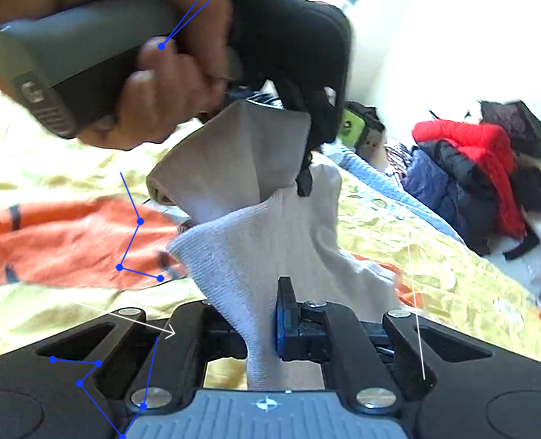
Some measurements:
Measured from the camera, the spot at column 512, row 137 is 4.6 feet away.
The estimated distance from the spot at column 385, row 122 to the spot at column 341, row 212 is 7.7 feet.
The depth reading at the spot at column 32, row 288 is 0.5 feet.
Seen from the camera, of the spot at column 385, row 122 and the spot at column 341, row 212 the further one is the spot at column 385, row 122.
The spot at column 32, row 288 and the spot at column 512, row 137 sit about 5.7 feet from each other.
